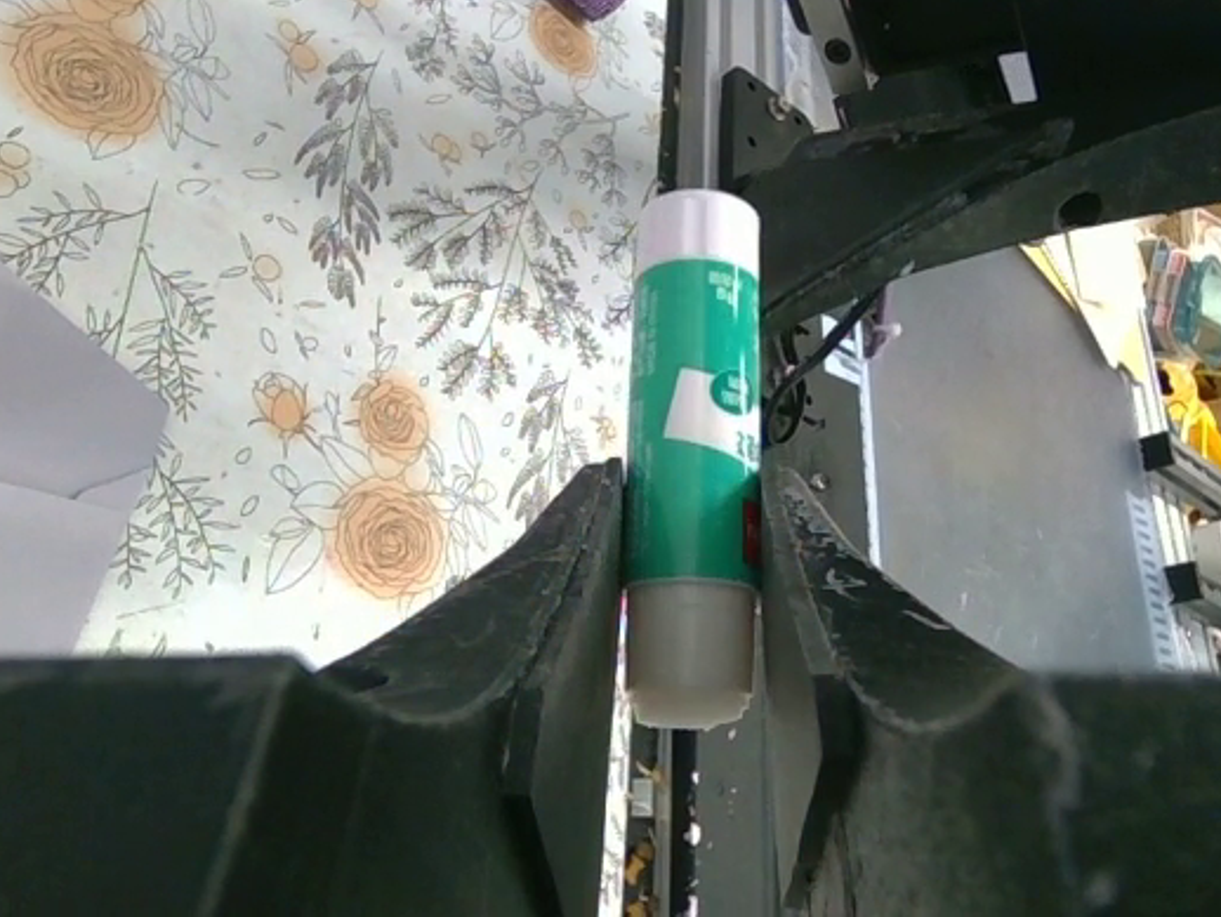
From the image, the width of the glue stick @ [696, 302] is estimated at 0.7 inches.
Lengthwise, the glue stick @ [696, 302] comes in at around 3.0 inches.
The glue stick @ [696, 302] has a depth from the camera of 5.7 inches.
